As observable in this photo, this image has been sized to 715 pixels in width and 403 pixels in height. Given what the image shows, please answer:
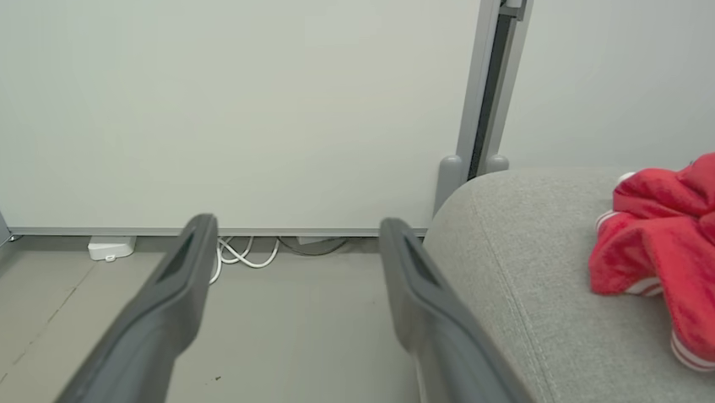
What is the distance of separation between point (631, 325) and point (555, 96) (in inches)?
20.75

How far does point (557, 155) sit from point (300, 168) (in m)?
0.459

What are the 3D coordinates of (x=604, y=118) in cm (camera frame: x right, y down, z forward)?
(41.2, -13.9, 74.0)

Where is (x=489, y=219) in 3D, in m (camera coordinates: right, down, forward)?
(0.126, 0.017, 0.420)

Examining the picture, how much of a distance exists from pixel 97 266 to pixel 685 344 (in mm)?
935

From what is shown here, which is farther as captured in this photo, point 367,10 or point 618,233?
point 367,10

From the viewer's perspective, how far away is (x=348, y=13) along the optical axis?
63.0 cm

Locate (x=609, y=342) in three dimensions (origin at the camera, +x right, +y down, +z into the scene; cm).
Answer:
(15.6, 8.8, 27.3)

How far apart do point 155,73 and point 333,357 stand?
0.555 m

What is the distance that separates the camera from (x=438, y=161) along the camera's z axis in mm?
773

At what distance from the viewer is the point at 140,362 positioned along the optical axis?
6.4 centimetres

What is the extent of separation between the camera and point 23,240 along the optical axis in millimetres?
873

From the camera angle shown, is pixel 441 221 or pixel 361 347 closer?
pixel 441 221

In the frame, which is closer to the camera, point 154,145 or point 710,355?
point 710,355

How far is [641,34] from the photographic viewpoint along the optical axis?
0.666 metres

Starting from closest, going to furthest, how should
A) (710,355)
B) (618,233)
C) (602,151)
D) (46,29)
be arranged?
1. (710,355)
2. (618,233)
3. (46,29)
4. (602,151)

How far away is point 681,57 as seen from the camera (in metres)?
0.685

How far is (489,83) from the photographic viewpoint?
71.5cm

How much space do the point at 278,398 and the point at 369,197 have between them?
39.1 cm

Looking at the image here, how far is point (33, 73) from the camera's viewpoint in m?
0.633

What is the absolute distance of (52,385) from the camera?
56.8 cm

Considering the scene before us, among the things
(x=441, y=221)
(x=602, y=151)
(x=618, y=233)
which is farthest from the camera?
(x=602, y=151)

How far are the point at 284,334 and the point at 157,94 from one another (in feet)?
1.541
